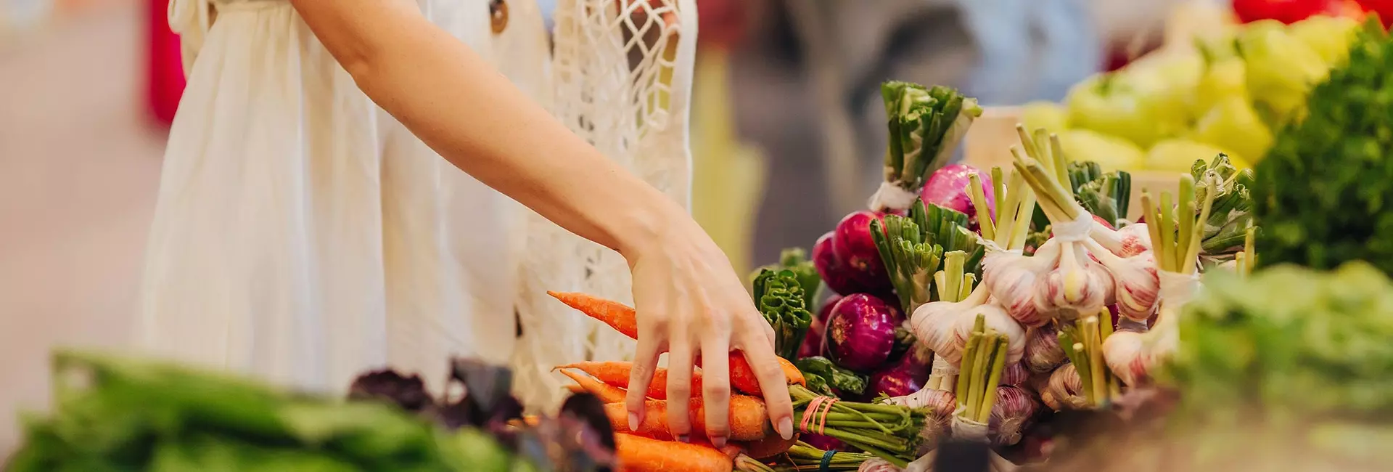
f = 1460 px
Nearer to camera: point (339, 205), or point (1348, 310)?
Point (1348, 310).
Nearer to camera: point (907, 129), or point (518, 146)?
Point (518, 146).
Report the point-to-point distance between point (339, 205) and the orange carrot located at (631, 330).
Around 27.6 centimeters.
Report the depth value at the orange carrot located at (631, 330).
Around 110.9 centimeters.
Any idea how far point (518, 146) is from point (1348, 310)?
Around 54.4 centimeters.
